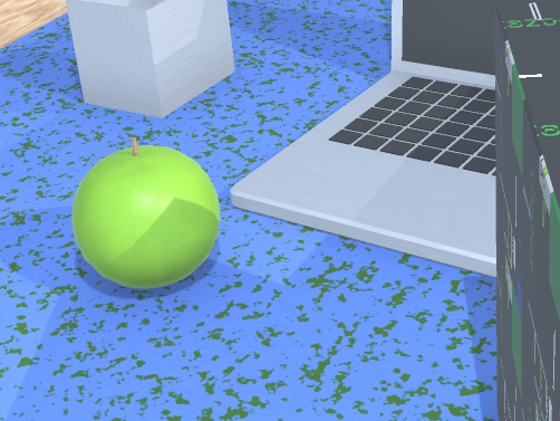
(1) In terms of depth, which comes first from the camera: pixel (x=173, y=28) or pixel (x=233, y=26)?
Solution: pixel (x=173, y=28)
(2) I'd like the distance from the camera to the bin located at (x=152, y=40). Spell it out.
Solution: seventy-eight centimetres
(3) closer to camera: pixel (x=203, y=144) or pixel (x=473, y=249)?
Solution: pixel (x=473, y=249)
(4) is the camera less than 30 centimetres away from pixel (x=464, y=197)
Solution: nope
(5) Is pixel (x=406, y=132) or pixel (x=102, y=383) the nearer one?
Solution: pixel (x=102, y=383)
